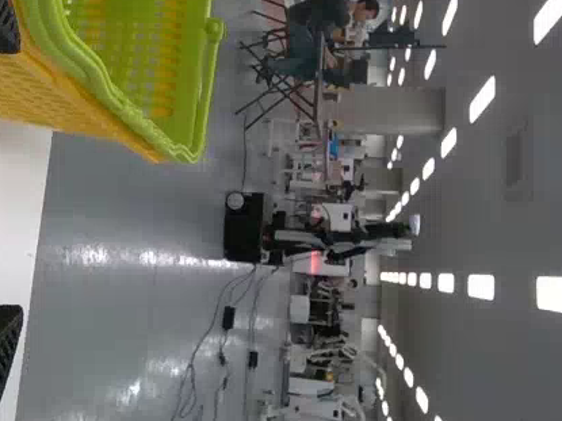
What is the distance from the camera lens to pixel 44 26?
232 mm

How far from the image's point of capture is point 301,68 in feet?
15.768

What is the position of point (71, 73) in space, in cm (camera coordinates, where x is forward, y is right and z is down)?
(26.9, -11.1, -7.2)

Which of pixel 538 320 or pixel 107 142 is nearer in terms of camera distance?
pixel 107 142

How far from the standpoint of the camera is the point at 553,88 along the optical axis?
459.8 centimetres

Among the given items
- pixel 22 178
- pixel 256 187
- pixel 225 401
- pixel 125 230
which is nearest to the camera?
pixel 22 178

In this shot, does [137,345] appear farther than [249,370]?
No

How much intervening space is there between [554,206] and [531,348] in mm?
1294

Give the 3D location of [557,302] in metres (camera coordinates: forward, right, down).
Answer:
(4.405, 2.136, 0.710)

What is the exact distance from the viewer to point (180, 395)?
3.604 meters

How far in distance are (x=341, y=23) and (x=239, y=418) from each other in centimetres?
408.3

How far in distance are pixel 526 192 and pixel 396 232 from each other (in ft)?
4.982

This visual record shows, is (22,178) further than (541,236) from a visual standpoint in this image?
No

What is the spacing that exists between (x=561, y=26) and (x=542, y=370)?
2840 millimetres

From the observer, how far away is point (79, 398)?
217.8 centimetres

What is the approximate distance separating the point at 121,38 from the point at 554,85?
4823 mm

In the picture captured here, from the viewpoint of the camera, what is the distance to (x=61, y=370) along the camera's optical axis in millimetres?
2021

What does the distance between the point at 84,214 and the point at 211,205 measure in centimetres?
200.8

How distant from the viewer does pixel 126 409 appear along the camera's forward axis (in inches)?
105.64

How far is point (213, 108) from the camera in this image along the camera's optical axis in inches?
155.66

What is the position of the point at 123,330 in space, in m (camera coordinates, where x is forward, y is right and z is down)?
(2.595, -0.773, 0.591)

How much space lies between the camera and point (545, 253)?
4683mm

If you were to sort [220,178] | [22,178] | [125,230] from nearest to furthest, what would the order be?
[22,178], [125,230], [220,178]
